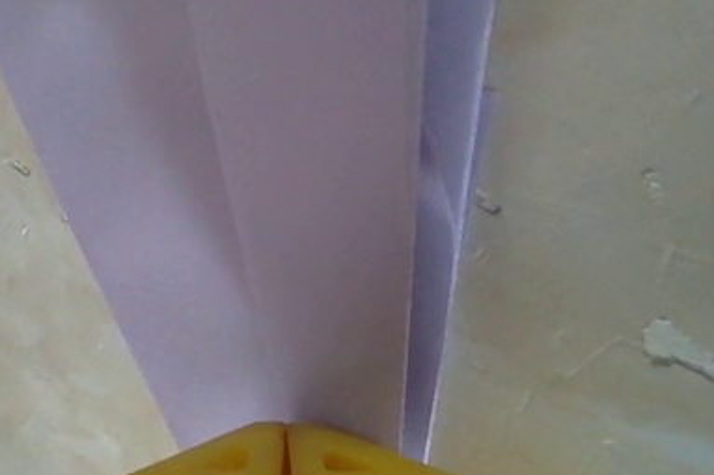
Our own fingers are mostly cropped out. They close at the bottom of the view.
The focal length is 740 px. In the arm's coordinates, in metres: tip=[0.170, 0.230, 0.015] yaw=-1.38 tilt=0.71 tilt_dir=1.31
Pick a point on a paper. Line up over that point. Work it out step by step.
Paper: at (284, 64)
Spot straight below the gripper: (321, 436)
Gap right in the picture ~ -0.006 m
Gap up in the picture ~ 0.050 m
Picture right, in the arm's axes = (cos(yaw), sin(yaw)) = (cos(-1.38), sin(-1.38)) = (0.190, -0.982)
Picture up, in the arm's axes = (-sin(yaw), cos(yaw)) = (0.982, 0.190)
Move = gap right * picture right + gap up * picture up = -0.006 * (0.190, -0.982) + 0.050 * (0.982, 0.190) = (0.048, 0.015) m
Goal = tip + move = (0.170, 0.230) + (0.048, 0.015) = (0.218, 0.245) m
Distance to move = sqrt(0.048**2 + 0.015**2) = 0.050 m
Lined up to begin with (within 0.02 m)? 0.050 >= 0.02, so no
